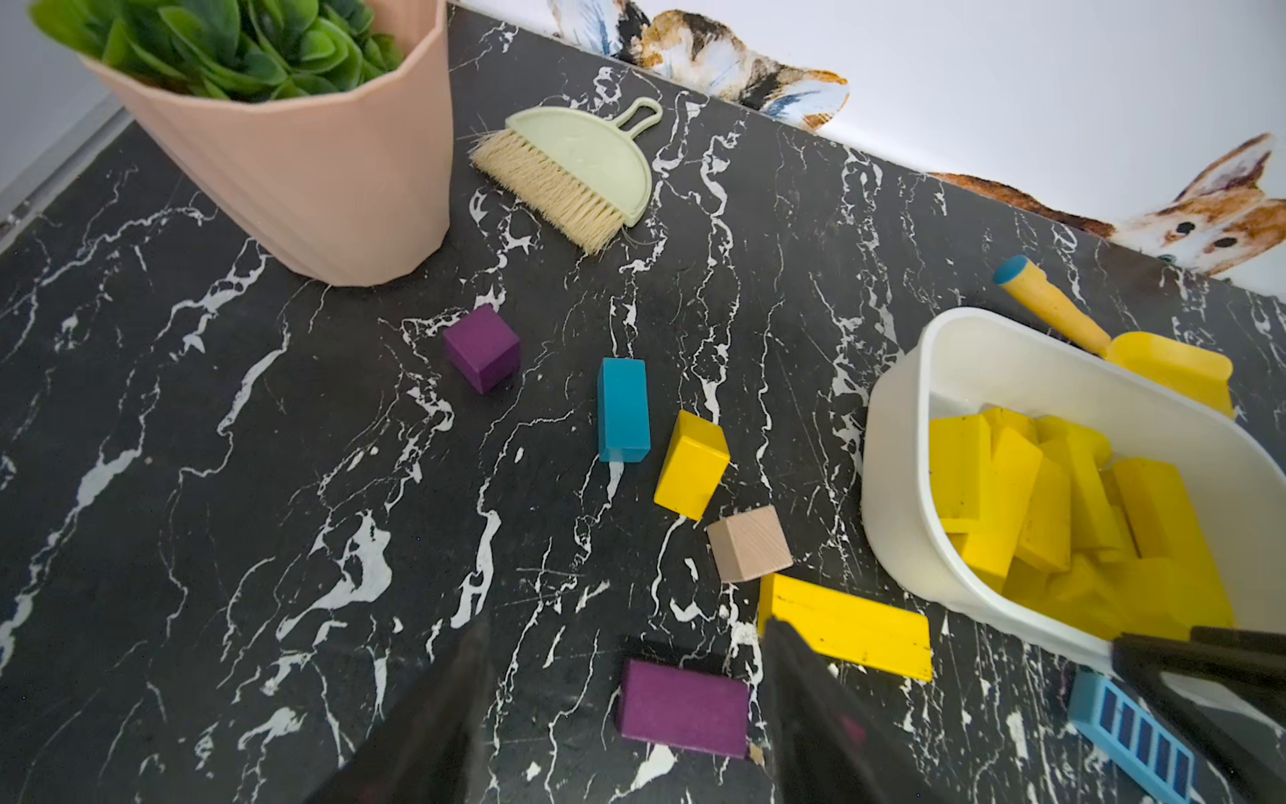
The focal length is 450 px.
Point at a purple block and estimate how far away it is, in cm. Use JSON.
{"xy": [680, 707], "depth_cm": 20.4}
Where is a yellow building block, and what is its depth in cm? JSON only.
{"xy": [864, 632], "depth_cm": 23.3}
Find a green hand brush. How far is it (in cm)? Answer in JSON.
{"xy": [564, 157], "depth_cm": 33.2}
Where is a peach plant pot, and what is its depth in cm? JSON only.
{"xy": [327, 171], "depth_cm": 18.6}
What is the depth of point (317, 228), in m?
0.212
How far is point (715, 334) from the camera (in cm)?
30.6
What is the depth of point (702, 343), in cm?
30.1
